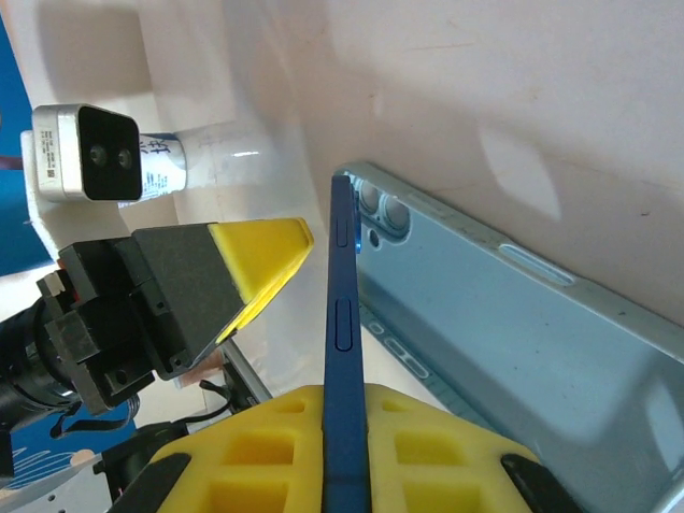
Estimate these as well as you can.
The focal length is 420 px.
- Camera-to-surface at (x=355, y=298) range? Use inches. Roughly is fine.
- 4 in
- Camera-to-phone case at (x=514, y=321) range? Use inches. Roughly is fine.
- 5 in
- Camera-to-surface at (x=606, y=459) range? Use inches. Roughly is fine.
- 5 in
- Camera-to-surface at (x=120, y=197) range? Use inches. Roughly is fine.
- 8 in
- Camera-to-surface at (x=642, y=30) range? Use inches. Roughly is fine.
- 3 in
